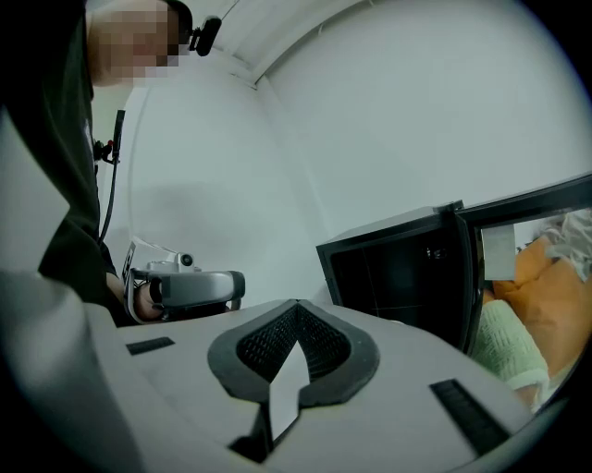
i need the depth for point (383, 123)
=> 588 millimetres
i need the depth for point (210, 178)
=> 543 millimetres
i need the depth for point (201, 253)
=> 448 millimetres
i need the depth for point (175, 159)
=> 437 millimetres
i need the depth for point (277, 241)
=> 720 millimetres
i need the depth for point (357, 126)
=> 676 millimetres
